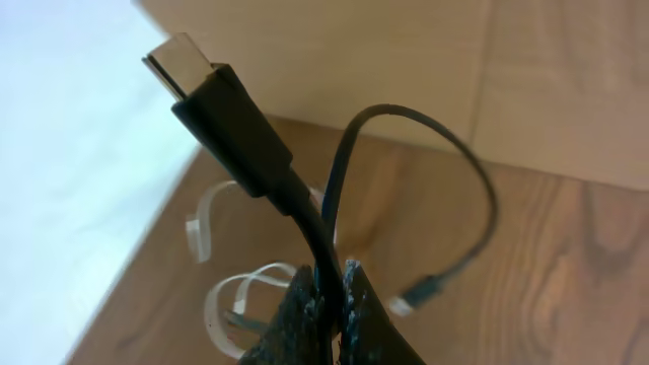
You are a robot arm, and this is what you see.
the depth at the paler wooden panel at (406, 71), in centimetres?
The camera is 32.4 centimeters from the paler wooden panel at (406, 71).
the depth at the spot at pixel (628, 282), in centimetres?
The camera is 30.7 centimeters from the spot at pixel (628, 282).
the depth at the spot at pixel (454, 274), in centimetres?
The camera is 35.4 centimeters from the spot at pixel (454, 274).
the depth at the spot at pixel (89, 129), in centimetres?
The camera is 41.0 centimeters from the spot at pixel (89, 129).
the depth at the spot at pixel (421, 82), in centimetres?
The camera is 33.1 centimeters from the spot at pixel (421, 82).
the depth at the spot at pixel (61, 67), in centimetres?
The camera is 37.0 centimeters from the spot at pixel (61, 67).
Estimate, in the real 3D scene, the distance from the paler wooden panel at (406, 71) to the spot at pixel (61, 67). (Unit: centimetres)
It's about 38.3 centimeters.
